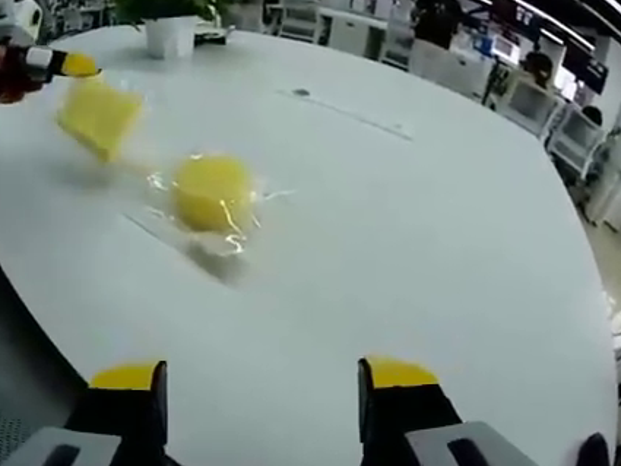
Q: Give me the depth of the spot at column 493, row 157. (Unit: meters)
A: 0.571 meters
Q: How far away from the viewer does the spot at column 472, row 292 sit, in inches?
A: 11.6 inches
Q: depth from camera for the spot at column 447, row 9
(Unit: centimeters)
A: 194.2 centimeters
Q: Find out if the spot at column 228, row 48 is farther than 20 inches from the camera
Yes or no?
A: Yes
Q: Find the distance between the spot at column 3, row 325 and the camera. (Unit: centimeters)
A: 16.0 centimeters
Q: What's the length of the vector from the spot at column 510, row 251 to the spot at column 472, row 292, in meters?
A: 0.122 meters
